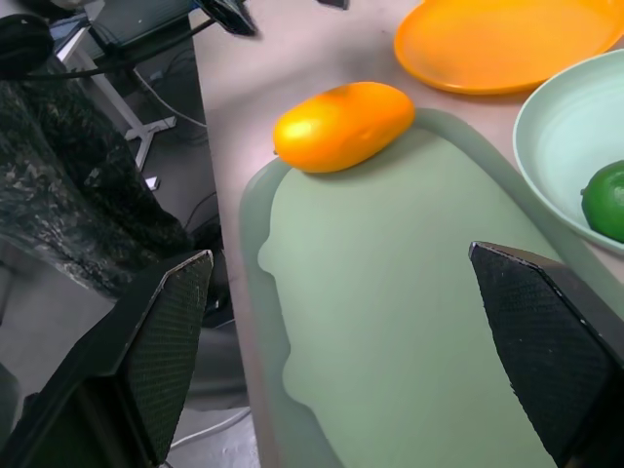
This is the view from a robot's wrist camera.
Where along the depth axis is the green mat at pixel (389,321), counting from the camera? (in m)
The green mat at pixel (389,321) sits about 0.229 metres away.
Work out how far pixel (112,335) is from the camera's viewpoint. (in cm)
Roughly 6.2 centimetres.
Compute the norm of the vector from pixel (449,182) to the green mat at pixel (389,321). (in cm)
Approximately 11.1 centimetres.
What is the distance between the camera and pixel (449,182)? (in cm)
It's about 27.1 centimetres away.
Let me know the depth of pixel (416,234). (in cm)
About 25.8 centimetres.
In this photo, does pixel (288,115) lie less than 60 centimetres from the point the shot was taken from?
yep
